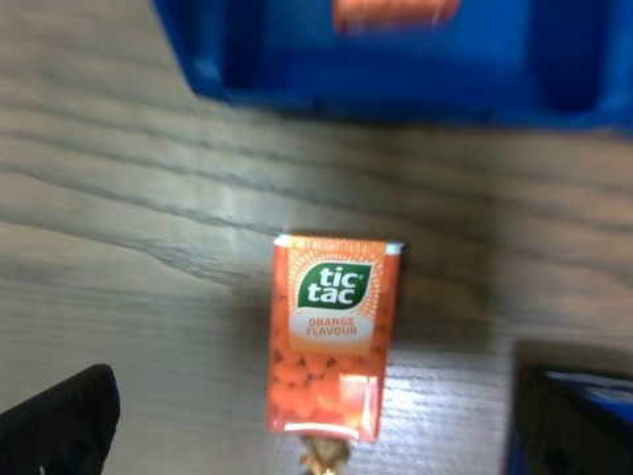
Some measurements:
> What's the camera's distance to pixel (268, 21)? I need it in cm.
approximately 13.7 cm
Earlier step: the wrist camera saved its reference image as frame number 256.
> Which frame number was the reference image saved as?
The reference image was saved as frame number 256.
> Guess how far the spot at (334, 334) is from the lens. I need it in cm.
approximately 13.7 cm
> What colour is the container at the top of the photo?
The container at the top is blue.
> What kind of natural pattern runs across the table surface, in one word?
Woodgrain
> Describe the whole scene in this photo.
A small Tic Tac pack lies on a wooden surface, with a blue container above it and a dark blue item at the lower right. Dark gripper fingertips show at the lower left and lower right edges.
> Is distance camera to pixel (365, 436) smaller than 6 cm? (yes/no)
no
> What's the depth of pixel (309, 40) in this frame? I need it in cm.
approximately 13.8 cm
